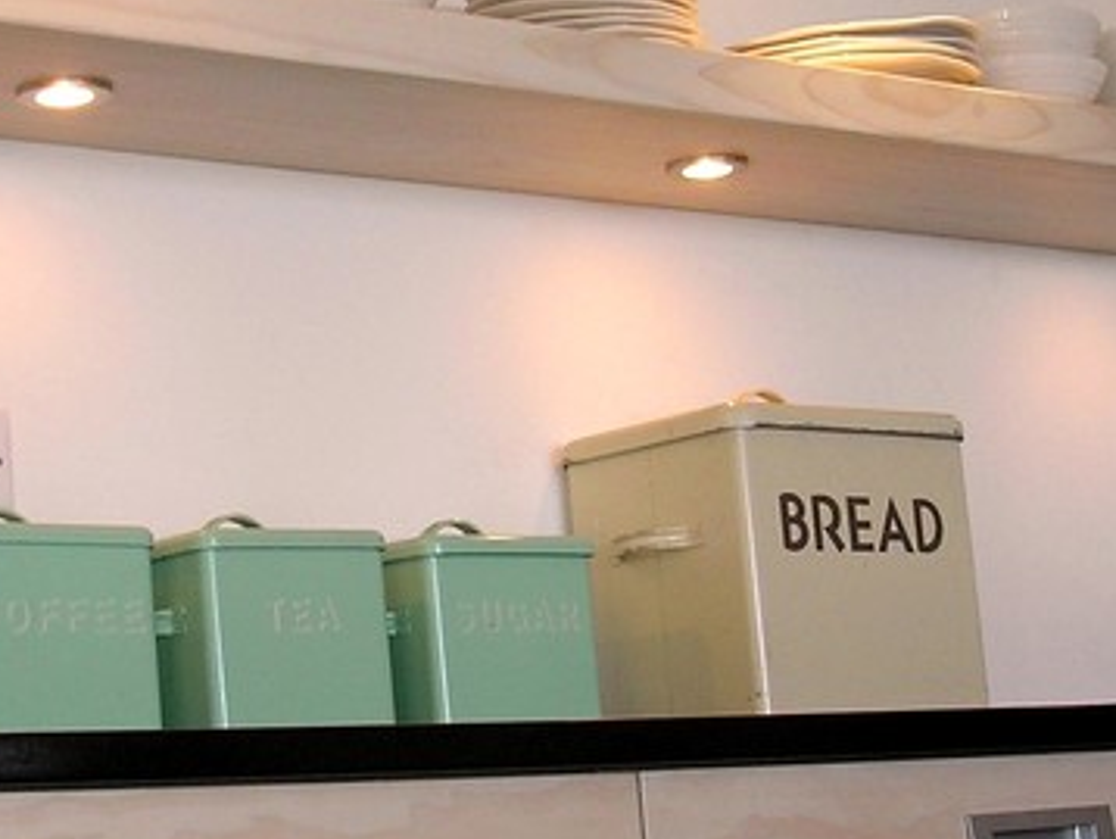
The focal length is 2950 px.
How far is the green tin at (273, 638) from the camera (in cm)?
245.9
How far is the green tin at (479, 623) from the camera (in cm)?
262.9
